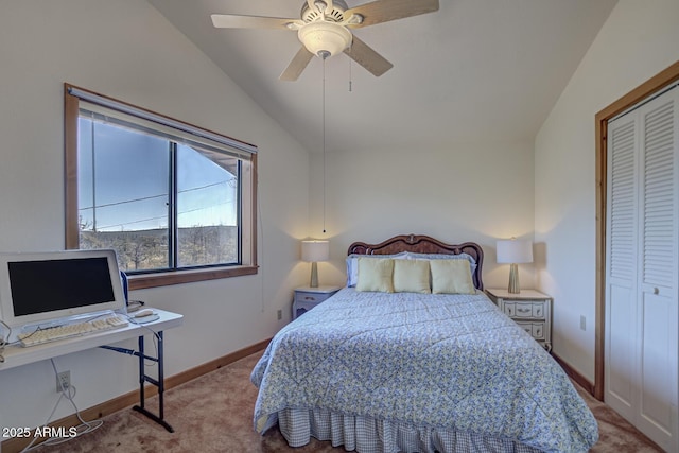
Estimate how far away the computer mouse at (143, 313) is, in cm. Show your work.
Edge pixels: (130, 316), (153, 310)
Real size ~ 15.6 cm
Apparent size = sqrt((153 - 130)**2 + (316 - 310)**2) = 24 px
Focal length ~ 330 px
Depth = focal length * real size / apparent size = 330 * 15.6 / 24 = 214.5 cm
